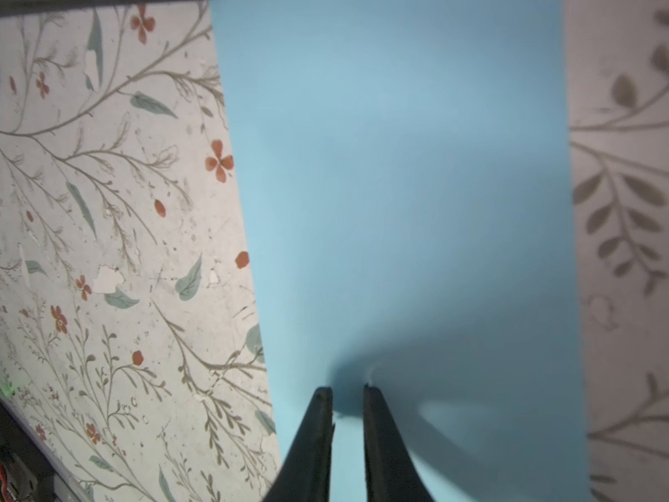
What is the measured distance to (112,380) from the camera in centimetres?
17.9

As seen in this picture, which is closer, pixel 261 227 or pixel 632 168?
pixel 632 168

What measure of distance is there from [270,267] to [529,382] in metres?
0.09

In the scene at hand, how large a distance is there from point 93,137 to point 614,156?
201 millimetres

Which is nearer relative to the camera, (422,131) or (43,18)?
(422,131)

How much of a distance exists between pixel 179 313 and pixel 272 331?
0.179 ft

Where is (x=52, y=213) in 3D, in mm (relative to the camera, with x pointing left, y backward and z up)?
(166, -174, 21)

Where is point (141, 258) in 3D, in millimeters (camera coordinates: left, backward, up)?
(94, -143, -3)

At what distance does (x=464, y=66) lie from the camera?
0.07 metres

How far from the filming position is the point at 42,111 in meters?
0.16

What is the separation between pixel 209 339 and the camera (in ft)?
0.43

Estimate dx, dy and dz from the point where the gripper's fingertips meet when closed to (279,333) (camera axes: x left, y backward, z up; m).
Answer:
(0.025, -0.016, 0.018)

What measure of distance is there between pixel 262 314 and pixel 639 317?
112 mm

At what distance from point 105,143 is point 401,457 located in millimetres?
172

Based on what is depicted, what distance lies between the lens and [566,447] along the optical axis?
7.3 centimetres

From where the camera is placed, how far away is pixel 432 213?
77 millimetres

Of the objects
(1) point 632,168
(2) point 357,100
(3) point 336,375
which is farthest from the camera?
(3) point 336,375

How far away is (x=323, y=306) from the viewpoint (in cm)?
9.9

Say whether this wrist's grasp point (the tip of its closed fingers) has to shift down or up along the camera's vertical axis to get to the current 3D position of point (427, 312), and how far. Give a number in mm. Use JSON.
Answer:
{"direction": "up", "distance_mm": 31}

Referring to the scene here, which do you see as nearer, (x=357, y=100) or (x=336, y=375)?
(x=357, y=100)

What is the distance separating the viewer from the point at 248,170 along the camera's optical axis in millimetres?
103

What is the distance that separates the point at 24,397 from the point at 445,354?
1.141 feet

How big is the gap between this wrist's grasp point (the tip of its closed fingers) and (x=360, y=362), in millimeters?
13

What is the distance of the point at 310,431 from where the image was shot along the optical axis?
74mm

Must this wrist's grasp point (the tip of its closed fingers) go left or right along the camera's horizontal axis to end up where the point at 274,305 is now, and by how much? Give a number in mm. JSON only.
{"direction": "left", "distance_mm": 27}

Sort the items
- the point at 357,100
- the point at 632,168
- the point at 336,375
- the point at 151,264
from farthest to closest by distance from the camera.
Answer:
1. the point at 151,264
2. the point at 336,375
3. the point at 357,100
4. the point at 632,168

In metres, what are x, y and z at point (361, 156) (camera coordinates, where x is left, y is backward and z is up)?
(-0.008, -0.082, 0.026)
